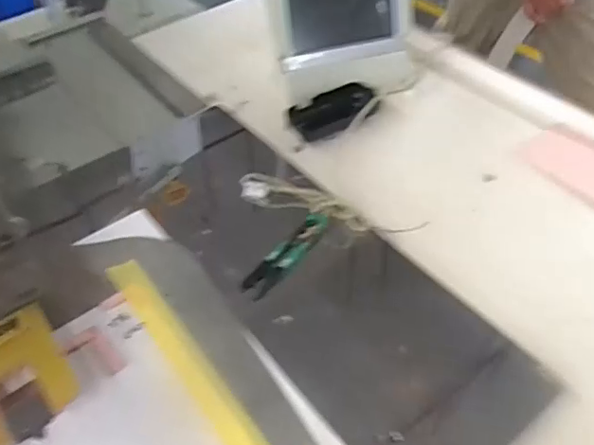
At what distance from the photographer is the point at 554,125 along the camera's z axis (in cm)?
60.9

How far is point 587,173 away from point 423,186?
0.165 metres

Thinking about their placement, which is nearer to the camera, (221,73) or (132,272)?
(132,272)

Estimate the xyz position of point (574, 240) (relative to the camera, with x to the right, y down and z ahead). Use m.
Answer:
(0.254, 0.017, 0.511)

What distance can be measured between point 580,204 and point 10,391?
51.7cm

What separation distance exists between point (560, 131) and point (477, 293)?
239mm

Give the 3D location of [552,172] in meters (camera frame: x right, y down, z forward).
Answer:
(0.257, -0.050, 0.561)

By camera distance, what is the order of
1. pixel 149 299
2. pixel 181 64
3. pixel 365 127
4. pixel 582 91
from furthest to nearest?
pixel 582 91 → pixel 181 64 → pixel 365 127 → pixel 149 299

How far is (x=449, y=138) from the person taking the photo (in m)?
0.605

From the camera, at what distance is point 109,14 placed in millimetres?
926

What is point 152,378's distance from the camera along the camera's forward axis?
0.402 meters

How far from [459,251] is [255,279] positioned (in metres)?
0.190

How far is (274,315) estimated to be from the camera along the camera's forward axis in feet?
1.436

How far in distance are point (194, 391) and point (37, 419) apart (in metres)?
0.111

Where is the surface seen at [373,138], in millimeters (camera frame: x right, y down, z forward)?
(82, -90, 590)

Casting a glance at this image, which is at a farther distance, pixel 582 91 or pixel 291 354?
pixel 582 91

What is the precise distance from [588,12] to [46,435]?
140.9 centimetres

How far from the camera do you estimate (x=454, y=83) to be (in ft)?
2.287

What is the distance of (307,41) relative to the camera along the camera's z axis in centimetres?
61.7

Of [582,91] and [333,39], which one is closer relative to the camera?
[333,39]

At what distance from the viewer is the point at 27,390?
39.7 cm

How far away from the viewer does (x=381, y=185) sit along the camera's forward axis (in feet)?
1.757

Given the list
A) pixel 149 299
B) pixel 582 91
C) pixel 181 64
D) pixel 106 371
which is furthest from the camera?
pixel 582 91
